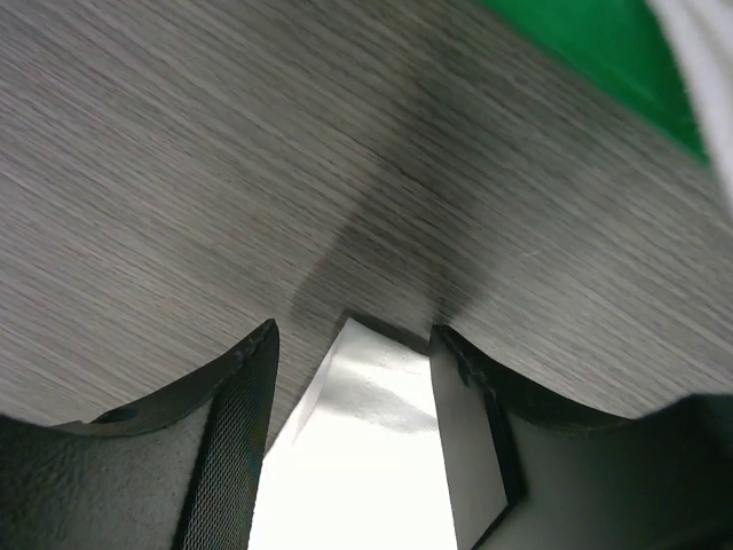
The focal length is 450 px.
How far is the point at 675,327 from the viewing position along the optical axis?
0.146 metres

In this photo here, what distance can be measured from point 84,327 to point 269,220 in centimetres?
9.1

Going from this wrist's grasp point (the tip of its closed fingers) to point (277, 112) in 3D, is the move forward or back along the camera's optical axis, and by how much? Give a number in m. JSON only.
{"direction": "back", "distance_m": 0.021}

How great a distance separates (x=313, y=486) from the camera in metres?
0.199

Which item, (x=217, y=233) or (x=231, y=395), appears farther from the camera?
(x=217, y=233)

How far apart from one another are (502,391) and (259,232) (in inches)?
3.61

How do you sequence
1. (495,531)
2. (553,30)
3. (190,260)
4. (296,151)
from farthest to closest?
(190,260)
(296,151)
(553,30)
(495,531)

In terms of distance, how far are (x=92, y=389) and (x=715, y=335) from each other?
234mm

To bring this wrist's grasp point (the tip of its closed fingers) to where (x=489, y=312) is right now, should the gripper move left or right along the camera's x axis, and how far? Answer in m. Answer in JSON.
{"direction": "right", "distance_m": 0.044}

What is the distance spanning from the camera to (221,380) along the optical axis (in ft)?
0.306

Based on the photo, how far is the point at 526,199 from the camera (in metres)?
0.132

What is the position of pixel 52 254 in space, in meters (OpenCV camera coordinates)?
(-0.112, -0.008, 0.158)

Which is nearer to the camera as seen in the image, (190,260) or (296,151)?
(296,151)

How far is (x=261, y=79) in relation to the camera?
125 millimetres

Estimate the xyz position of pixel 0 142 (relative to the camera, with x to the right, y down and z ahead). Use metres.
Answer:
(-0.117, -0.043, 0.141)

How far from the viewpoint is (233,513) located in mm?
94

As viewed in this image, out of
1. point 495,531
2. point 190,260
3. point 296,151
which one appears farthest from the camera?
point 190,260

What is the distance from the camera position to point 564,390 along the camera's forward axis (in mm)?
162

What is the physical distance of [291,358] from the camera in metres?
0.168

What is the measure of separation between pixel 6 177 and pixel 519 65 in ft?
0.535

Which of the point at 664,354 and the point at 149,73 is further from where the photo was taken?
the point at 664,354

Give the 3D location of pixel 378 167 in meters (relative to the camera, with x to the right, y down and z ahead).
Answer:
(0.003, -0.032, 0.133)

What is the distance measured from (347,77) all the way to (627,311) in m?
0.113

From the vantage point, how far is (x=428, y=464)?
0.185 metres

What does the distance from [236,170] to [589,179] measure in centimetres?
10.4

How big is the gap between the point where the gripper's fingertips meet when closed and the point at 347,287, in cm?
1.6

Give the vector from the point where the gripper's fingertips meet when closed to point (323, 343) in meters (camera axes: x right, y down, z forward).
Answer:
(-0.013, 0.006, 0.014)
